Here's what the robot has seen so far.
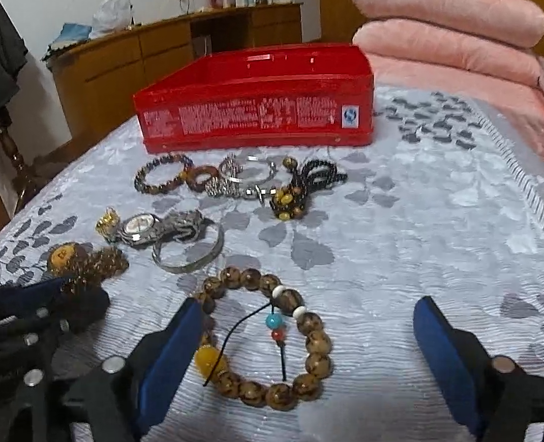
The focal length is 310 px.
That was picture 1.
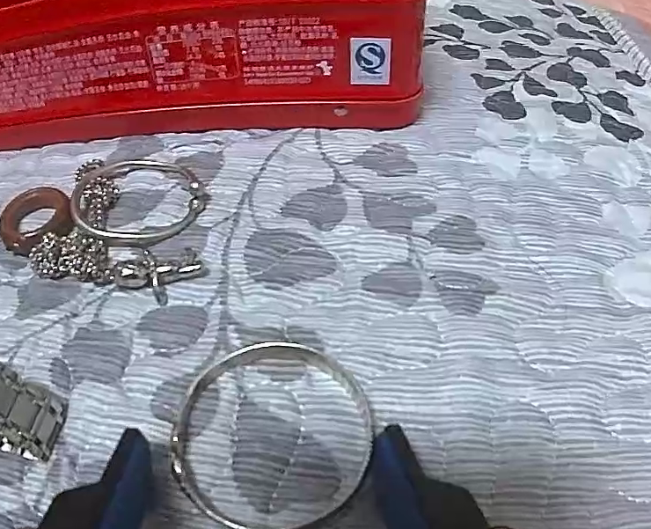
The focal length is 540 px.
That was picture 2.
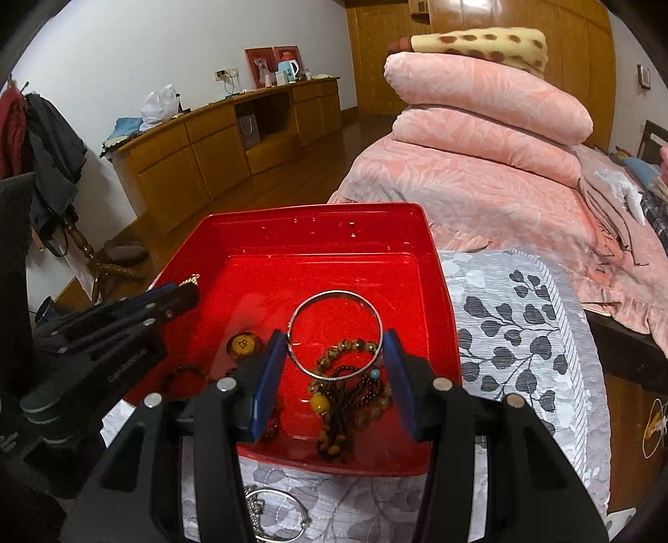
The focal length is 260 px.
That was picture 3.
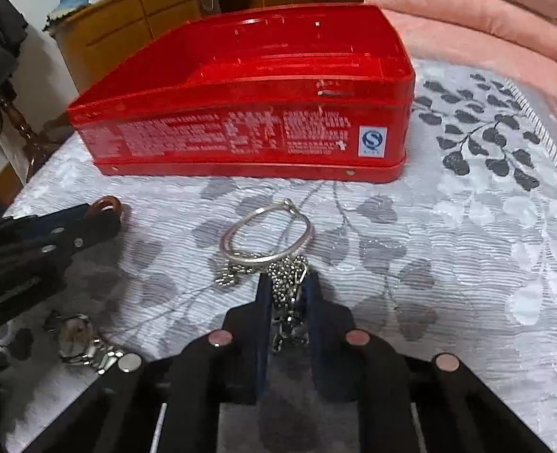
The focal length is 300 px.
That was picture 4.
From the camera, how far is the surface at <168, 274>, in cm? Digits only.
15.3
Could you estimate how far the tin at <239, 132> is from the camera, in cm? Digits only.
16.1
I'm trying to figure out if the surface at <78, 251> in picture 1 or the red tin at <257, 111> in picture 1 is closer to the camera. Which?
surface at <78, 251> in picture 1
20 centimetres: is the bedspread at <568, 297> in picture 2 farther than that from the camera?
No
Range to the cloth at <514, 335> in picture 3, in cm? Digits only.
19.2
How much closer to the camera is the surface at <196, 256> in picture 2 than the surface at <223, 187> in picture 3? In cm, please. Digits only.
136.1
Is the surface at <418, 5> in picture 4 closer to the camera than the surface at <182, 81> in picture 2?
No
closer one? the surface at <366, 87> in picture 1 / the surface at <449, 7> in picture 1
surface at <366, 87> in picture 1
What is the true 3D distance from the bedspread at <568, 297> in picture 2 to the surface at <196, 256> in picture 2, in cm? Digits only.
11.6
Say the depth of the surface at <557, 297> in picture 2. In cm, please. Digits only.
15.5
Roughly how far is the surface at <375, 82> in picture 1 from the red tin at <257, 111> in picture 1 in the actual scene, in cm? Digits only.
58.5
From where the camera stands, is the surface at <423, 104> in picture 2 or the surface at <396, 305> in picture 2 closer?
surface at <396, 305> in picture 2
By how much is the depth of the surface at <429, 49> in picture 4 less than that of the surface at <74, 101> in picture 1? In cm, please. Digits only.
90.0
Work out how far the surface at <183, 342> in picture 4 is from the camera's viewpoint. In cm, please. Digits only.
12.7
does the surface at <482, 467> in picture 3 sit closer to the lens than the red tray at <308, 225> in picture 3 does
Yes
